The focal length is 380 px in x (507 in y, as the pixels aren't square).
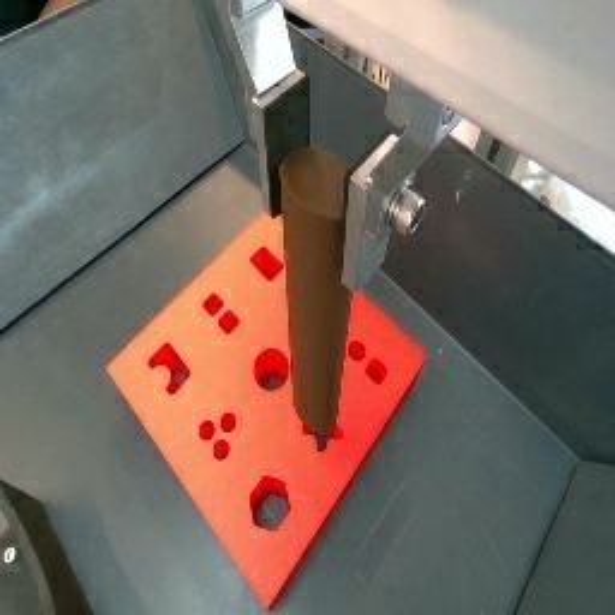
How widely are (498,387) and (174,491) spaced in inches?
14.09

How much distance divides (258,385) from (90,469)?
180 mm

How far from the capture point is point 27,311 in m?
0.45

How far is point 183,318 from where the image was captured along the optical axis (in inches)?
15.49

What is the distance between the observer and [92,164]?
479 mm

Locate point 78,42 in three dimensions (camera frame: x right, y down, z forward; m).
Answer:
(-0.283, -0.253, 0.472)

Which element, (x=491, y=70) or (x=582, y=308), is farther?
(x=582, y=308)

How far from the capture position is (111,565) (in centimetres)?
34.0

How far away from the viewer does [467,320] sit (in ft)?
1.40

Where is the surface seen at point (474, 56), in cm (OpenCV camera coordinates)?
(3.0, -3.2, 6.3)

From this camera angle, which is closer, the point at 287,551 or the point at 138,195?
the point at 287,551

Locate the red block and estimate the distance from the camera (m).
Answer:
(217,361), 0.373 m

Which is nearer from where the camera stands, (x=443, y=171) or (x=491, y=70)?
(x=491, y=70)

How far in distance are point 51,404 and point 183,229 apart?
0.22 m

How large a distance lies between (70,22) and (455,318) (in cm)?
54.7

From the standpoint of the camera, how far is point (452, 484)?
375 millimetres

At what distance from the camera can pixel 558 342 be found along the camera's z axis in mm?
366

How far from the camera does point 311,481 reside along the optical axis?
12.82 inches
